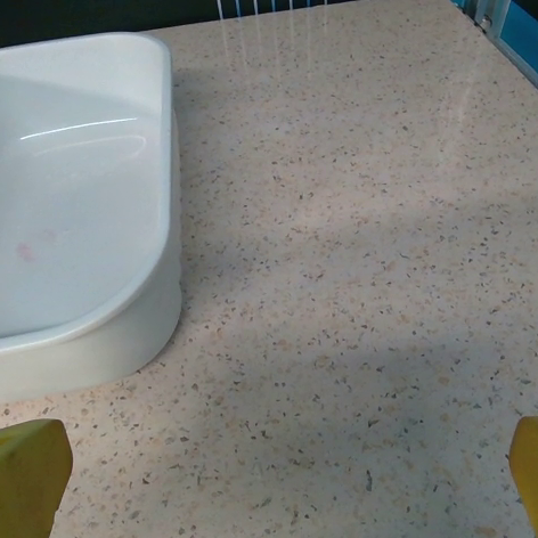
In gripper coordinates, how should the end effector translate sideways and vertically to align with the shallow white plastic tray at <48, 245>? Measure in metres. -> Aligning the claw with the shallow white plastic tray at <48, 245> in gripper coordinates takes 0.143 metres left and 0.028 metres down.
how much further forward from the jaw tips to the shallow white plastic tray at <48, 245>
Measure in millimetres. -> The approach-axis offset between the TCP and the shallow white plastic tray at <48, 245> is 180 millimetres.
